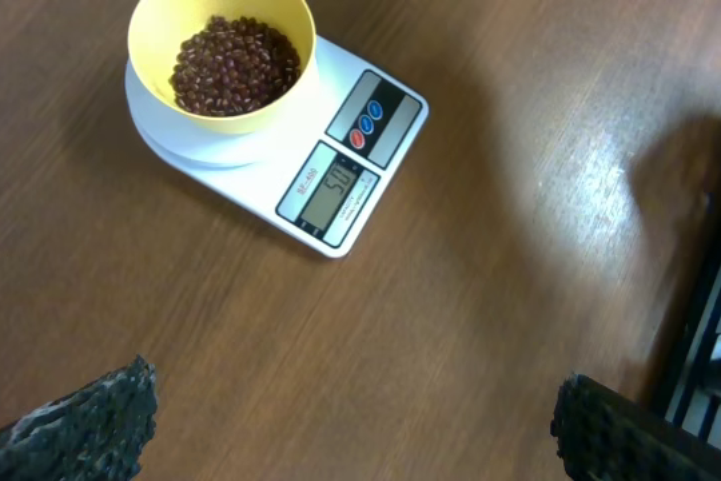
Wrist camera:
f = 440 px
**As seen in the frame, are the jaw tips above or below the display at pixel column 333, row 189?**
Below.

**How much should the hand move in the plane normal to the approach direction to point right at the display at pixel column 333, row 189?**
2.2 centimetres left, then 3.8 centimetres down.

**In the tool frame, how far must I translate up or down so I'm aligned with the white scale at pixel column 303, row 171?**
2.5 centimetres down.

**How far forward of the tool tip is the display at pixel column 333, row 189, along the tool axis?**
24.4 centimetres.

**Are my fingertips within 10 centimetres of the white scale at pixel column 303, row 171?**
No.

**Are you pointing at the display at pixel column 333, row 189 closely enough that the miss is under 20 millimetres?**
No.

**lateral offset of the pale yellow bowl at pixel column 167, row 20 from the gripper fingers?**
13.6 centimetres left.

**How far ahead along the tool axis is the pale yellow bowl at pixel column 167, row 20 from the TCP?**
26.5 centimetres.

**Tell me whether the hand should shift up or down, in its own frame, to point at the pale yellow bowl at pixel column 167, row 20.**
Up.

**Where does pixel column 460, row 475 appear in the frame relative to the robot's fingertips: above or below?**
Below.

